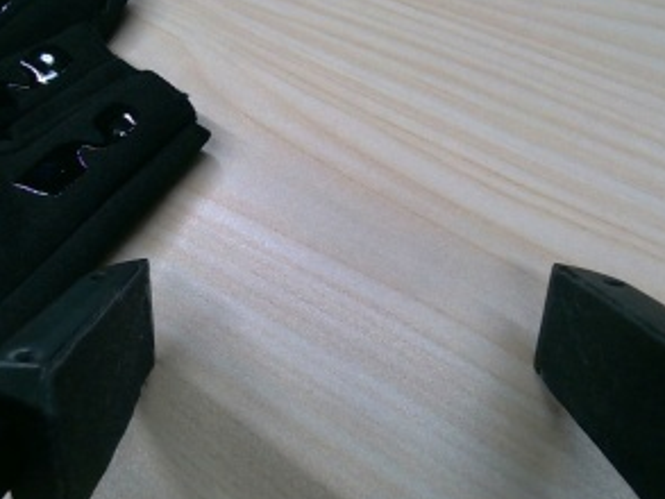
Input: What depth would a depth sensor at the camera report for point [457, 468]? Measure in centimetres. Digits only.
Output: 9.6
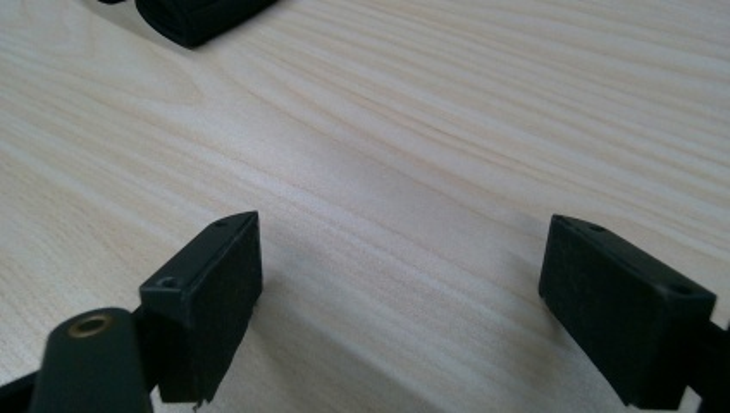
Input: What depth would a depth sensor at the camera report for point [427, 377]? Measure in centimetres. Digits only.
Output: 9.4
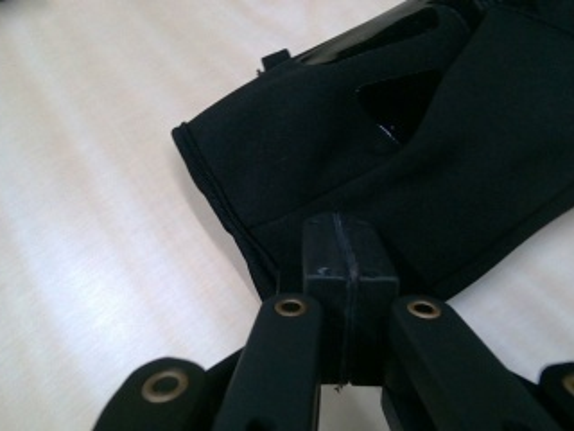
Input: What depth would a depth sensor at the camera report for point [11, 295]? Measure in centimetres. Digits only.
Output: 12.5
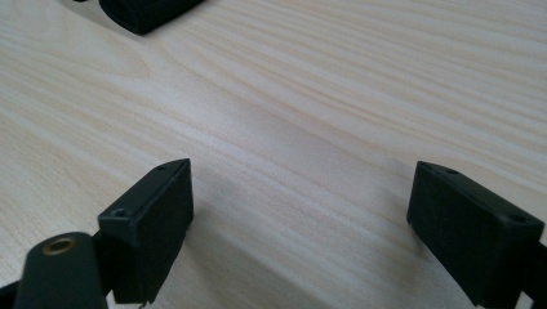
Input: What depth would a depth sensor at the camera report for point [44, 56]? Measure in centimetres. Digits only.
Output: 14.4
